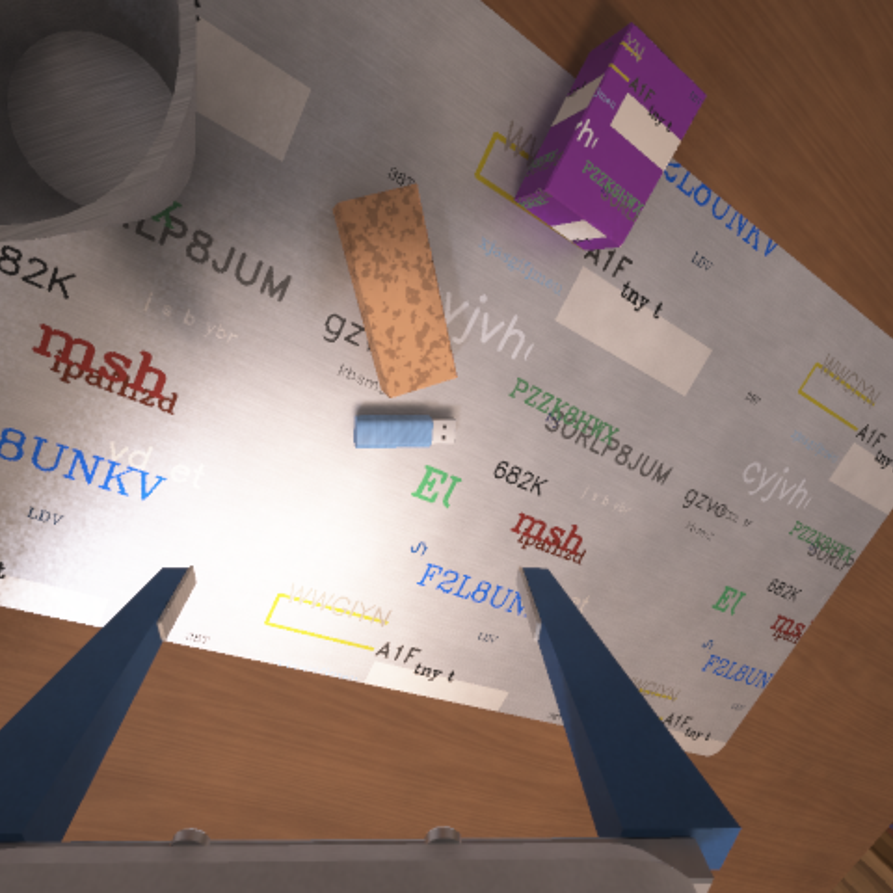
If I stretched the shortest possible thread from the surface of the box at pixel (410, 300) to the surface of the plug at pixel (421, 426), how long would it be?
0.01 meters

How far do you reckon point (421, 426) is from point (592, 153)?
0.13 meters

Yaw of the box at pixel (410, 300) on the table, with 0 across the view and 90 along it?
77 deg

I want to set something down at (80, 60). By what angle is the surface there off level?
0 deg

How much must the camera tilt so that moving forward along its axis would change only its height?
26 deg

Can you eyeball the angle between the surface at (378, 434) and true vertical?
90 deg

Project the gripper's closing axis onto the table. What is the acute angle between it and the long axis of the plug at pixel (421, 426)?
3 deg

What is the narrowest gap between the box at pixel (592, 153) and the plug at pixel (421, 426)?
0.09 meters

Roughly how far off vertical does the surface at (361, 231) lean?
90 deg

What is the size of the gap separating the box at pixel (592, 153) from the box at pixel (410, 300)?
0.05 meters

